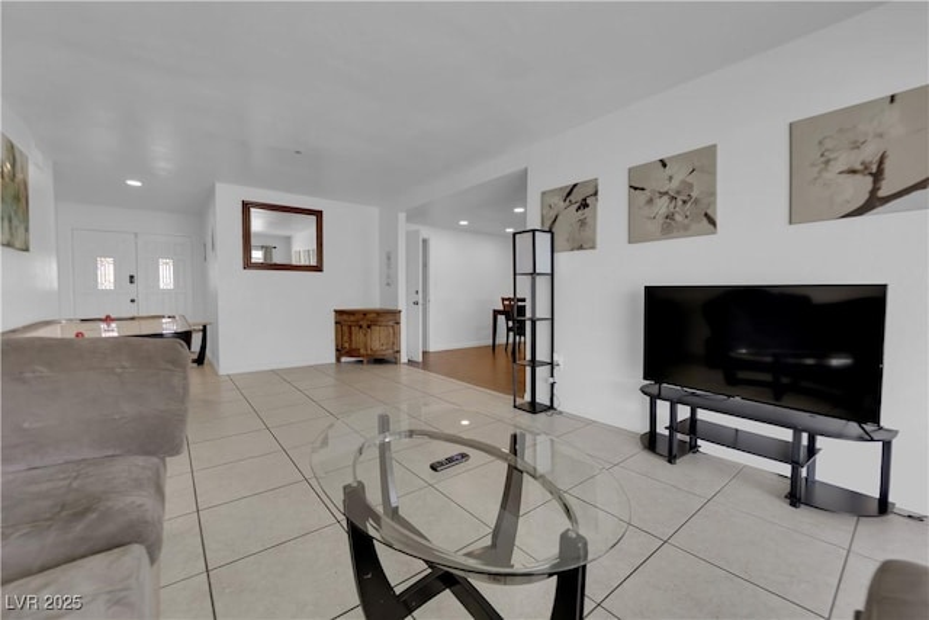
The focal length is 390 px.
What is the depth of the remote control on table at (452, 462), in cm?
179.1
